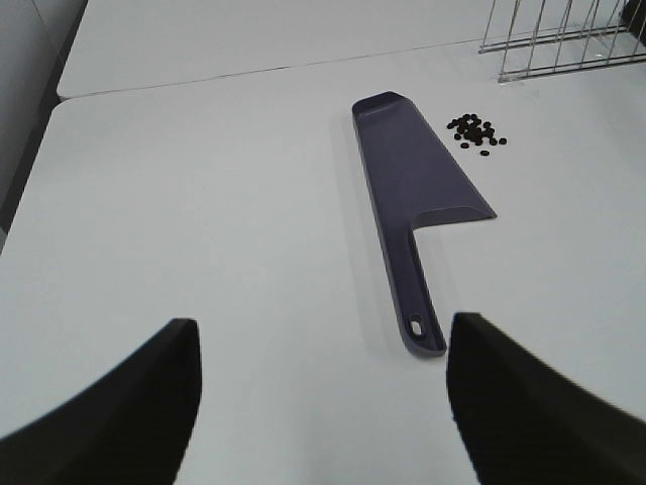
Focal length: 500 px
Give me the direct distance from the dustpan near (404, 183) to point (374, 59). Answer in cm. roughly 24.1 cm
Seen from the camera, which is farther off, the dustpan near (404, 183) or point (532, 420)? the dustpan near (404, 183)
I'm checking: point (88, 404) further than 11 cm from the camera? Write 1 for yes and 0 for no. 0
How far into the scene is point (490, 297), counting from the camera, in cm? roughly 42.4 cm
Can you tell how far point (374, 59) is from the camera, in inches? roughly 26.7 in
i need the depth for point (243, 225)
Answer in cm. roughly 49.6 cm
